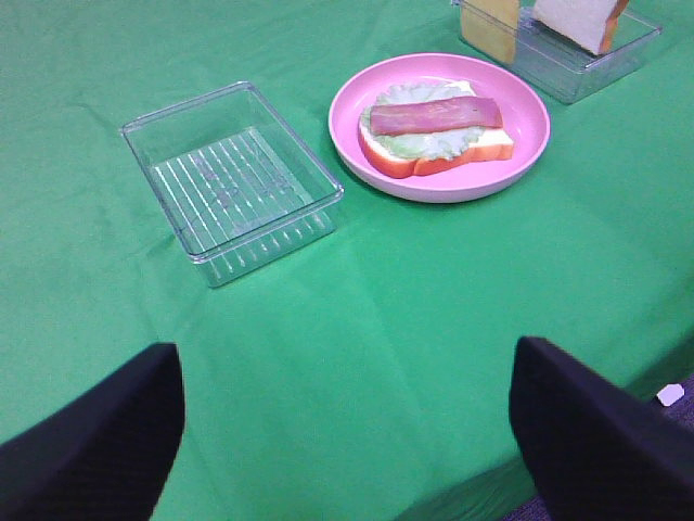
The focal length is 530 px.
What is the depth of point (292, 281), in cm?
43.7
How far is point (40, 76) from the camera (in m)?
0.64
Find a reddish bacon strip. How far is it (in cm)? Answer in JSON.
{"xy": [463, 111], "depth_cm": 51.6}
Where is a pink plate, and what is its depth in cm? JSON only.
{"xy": [468, 181], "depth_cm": 49.8}
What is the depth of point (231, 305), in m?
0.42
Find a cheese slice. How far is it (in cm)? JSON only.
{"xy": [492, 37], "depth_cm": 61.0}
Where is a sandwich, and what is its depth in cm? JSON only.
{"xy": [423, 129], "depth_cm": 50.9}
